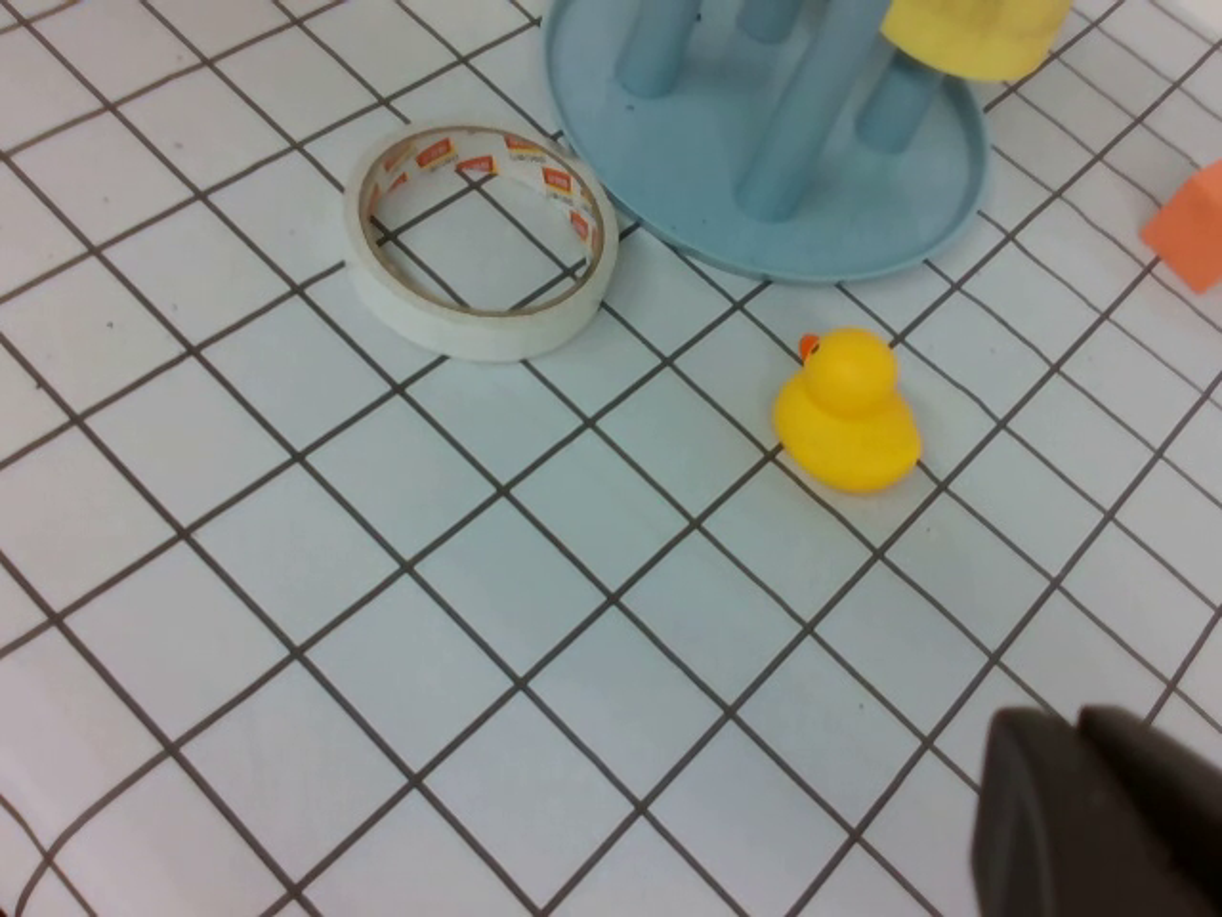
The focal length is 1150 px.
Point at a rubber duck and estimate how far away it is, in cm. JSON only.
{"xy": [846, 425], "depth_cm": 36.7}
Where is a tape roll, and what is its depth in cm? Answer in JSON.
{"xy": [461, 333], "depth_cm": 36.3}
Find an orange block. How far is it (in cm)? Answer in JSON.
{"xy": [1186, 230], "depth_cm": 45.6}
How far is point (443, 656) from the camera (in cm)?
32.3
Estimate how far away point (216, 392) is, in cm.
34.7
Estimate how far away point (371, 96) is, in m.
0.419
